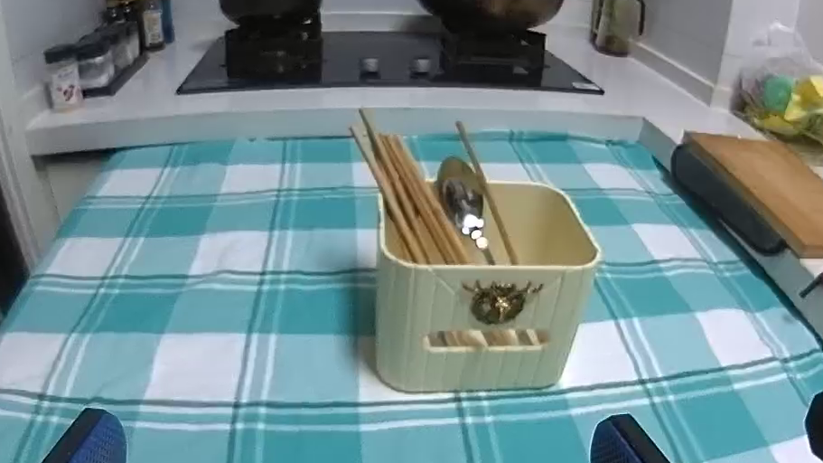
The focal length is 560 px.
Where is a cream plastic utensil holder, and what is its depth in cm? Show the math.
Position in the image: (422, 301)
Opposite edges: (377, 287), (591, 287)
Size in the image = 591 - 377 = 214 px
Actual size ≈ 15.5 cm
Distance from the camera = focal length × actual size / size in the image = 560 × 15.5 / 214 = 40.6 cm
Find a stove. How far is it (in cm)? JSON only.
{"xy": [281, 57], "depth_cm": 97.5}
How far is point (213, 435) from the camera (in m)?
0.396
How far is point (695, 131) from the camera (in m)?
0.720
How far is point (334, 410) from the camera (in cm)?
41.9
